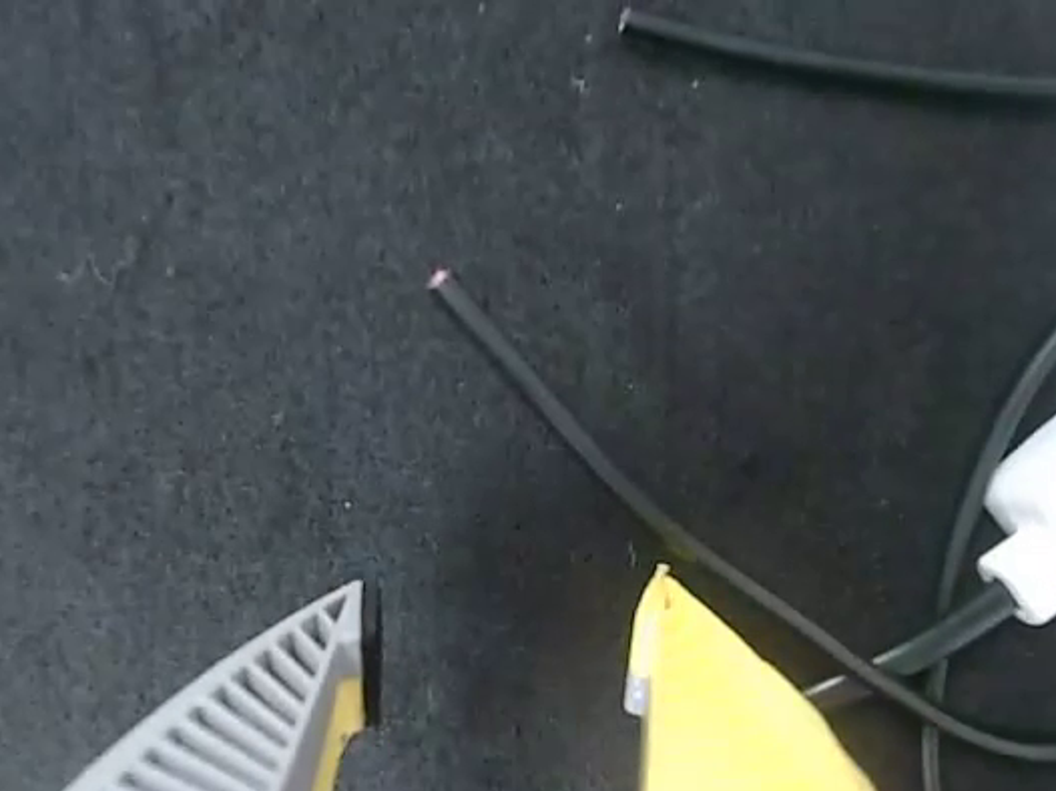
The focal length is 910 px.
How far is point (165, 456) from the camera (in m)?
0.150
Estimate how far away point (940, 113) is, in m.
0.140
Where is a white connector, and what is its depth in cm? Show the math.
Location: (1046, 512)
Edge pixels: (1029, 436), (1029, 625)
Span in pixels = 625 - 436 = 189 px
Physical span ≈ 2.7 cm
Depth = focal length · physical span / span in pixels = 910 · 2.7 / 189 = 13.0 cm
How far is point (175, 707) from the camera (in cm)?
10.0
